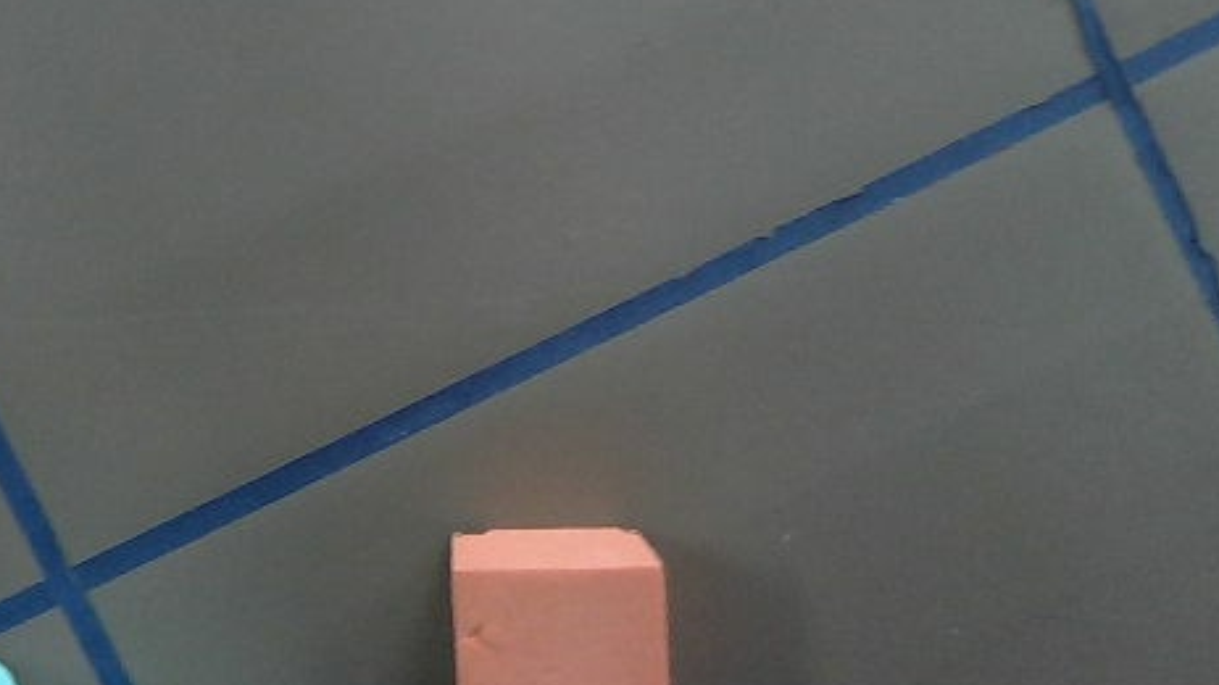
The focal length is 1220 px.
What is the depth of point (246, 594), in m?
0.413
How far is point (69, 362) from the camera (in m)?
0.411
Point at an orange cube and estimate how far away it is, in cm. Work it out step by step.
Position in the image: (564, 683)
Opposite edges: (457, 653), (667, 643)
Size in pixels = sqrt((667 - 457)^2 + (653 - 643)^2) = 210 px
Physical size: about 6.2 cm
Depth = focal length * physical size / size in pixels = 1220 * 6.2 / 210 = 36.0 cm
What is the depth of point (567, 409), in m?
0.417
